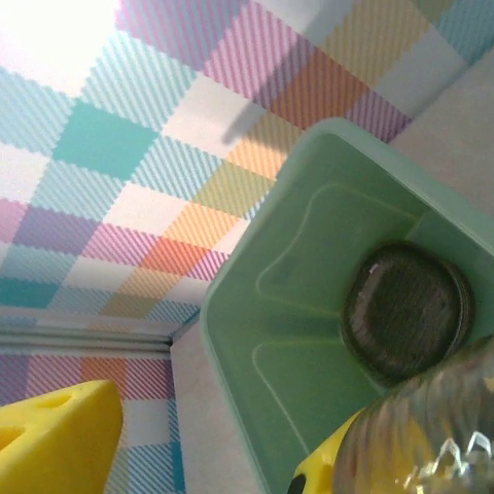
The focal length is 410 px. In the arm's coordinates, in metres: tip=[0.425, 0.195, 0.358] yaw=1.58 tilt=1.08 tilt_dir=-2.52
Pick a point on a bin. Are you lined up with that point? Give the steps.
Bin: pixel (233, 310)
Where the gripper would land, going straight down: right of the picture
Gap right in the picture ≈ -0.279 m
Gap up in the picture ≈ 0.088 m
Picture right, in the arm's axes = (cos(yaw), sin(yaw)) = (cos(1.58), sin(1.58)) = (-0.009, 1.000)
Picture up, in the arm's axes = (-sin(yaw), cos(yaw)) = (-1.000, -0.009)
Move = gap right × picture right + gap up × picture up = -0.279 × (-0.009, 1.000) + 0.088 × (-1.000, -0.009) = (-0.085, -0.280) m
Goal = tip + move = (0.425, 0.195) + (-0.085, -0.280) = (0.340, -0.085) m
Distance to move = √((-0.085)² + (-0.280)²) = 0.293 m
Lined up (within 0.02 m)? 0.293 ≥ 0.02, so no
